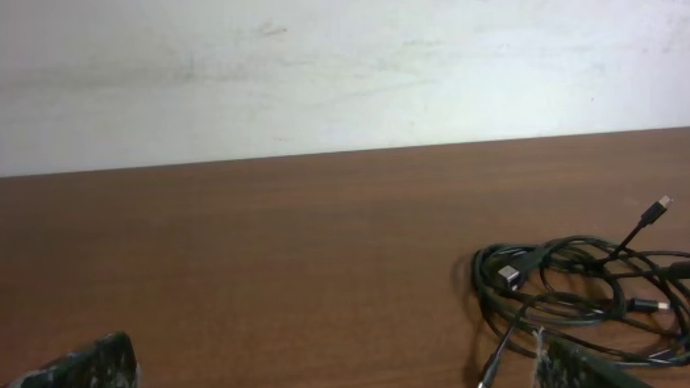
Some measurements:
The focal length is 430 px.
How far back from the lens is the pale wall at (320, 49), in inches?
About 22.2 inches.

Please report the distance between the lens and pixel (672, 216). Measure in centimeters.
About 43.9 centimeters.

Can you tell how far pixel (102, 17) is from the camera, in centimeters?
About 52.8 centimeters.

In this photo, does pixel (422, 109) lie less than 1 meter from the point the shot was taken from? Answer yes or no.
Yes.

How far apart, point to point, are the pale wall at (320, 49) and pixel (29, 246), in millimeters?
About 405 millimeters.

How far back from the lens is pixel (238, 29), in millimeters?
About 545 millimeters.

